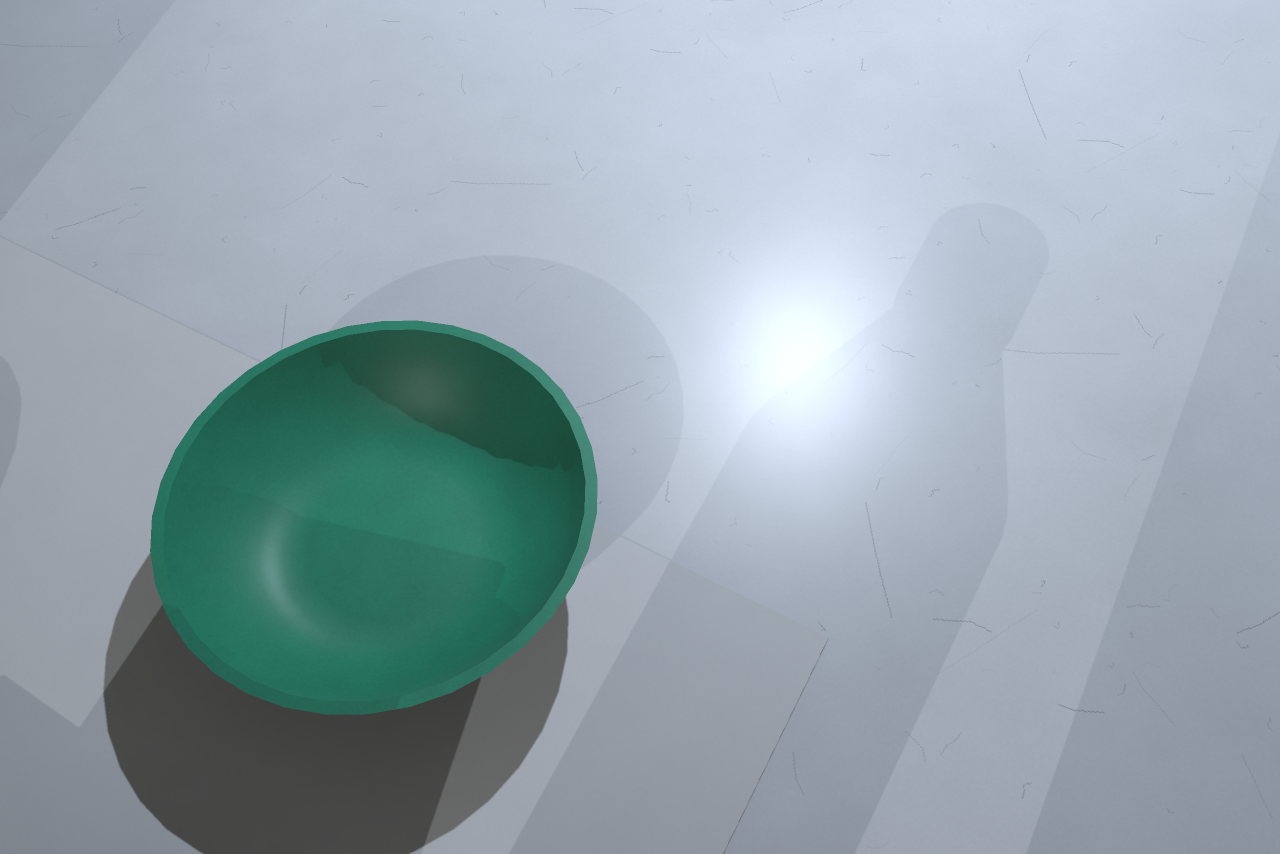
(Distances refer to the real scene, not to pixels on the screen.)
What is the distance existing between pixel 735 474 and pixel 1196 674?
124 millimetres

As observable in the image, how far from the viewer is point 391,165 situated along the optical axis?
38.3 centimetres

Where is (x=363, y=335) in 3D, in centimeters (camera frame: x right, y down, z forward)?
(-7.3, -2.4, 31.3)

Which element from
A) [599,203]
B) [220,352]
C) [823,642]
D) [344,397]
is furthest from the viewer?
[599,203]

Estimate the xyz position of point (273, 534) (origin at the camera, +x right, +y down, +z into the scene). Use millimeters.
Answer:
(-95, 28, 306)

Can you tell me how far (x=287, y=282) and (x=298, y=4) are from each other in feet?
0.42

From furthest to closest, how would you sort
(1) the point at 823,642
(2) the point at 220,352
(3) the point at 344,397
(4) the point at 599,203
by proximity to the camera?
1. (4) the point at 599,203
2. (2) the point at 220,352
3. (3) the point at 344,397
4. (1) the point at 823,642

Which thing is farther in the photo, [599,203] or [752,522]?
[599,203]

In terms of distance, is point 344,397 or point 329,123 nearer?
point 344,397

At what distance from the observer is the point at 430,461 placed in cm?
31.9

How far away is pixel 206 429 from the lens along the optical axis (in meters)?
0.30

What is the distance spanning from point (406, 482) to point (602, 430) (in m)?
0.06

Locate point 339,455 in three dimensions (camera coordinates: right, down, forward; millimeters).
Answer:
(-81, 8, 319)

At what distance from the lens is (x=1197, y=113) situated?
1.275 ft

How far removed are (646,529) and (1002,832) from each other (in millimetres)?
112

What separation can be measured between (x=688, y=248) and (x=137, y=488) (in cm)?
17.2

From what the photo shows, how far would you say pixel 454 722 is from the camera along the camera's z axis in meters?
0.28

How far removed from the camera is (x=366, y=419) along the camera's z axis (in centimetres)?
32.1

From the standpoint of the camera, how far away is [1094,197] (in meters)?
0.37

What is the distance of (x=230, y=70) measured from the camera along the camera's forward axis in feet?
1.34

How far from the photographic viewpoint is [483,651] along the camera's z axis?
0.903ft

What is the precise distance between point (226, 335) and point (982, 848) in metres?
0.25

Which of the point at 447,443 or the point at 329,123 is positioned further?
the point at 329,123
